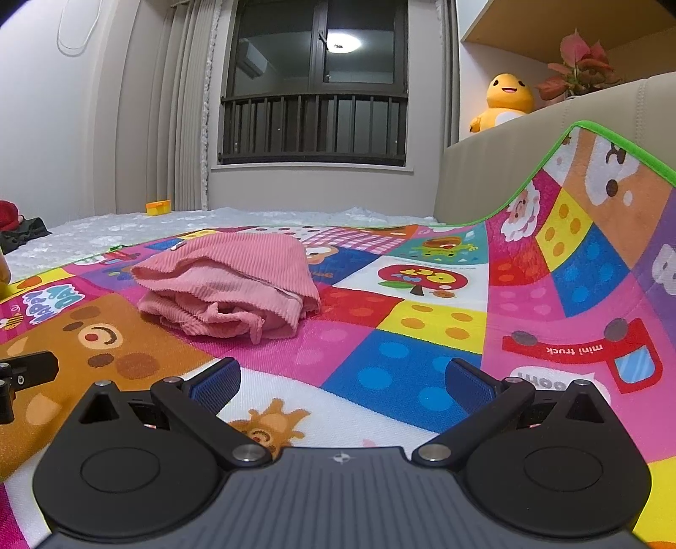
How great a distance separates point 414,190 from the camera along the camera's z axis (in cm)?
206.4

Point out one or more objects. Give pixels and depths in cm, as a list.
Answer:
- mat [582, 270]: 30.0 cm
- beige upholstered wall [507, 173]: 58.9 cm
- small yellow box [158, 207]: 120.3 cm

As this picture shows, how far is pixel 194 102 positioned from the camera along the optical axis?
189.1cm

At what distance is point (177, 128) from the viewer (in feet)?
6.41

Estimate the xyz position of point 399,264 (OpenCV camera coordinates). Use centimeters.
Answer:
(9.1, -3.9, 51.0)

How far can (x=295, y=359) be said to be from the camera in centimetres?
23.2

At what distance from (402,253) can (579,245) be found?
13.26 inches

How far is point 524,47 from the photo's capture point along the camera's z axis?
2.971 feet

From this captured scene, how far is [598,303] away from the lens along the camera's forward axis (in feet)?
0.84

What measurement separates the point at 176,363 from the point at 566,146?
55.9cm

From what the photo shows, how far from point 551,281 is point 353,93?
6.949ft

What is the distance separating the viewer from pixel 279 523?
0.04m

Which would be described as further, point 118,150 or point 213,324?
point 118,150

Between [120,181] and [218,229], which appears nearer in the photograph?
[218,229]

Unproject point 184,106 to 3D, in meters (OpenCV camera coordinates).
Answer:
(-1.222, -1.396, 1.896)

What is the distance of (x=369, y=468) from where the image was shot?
53 millimetres

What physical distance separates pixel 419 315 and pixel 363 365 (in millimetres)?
112

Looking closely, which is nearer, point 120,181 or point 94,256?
point 94,256
